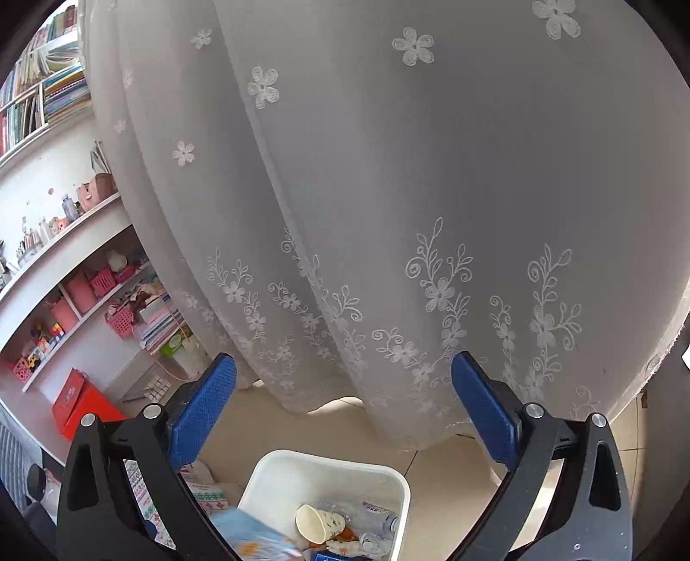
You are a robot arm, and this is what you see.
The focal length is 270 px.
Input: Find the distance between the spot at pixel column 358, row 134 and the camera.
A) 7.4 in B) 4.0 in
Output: A)
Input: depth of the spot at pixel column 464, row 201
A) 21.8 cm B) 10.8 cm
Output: A)
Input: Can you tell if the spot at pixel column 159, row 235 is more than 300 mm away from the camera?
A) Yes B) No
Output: A)
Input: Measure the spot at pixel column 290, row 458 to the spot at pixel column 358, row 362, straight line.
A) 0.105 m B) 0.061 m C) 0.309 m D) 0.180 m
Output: D)
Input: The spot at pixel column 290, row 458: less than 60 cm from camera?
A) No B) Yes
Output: B)
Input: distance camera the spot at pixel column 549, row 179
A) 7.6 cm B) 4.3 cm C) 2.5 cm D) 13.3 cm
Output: D)
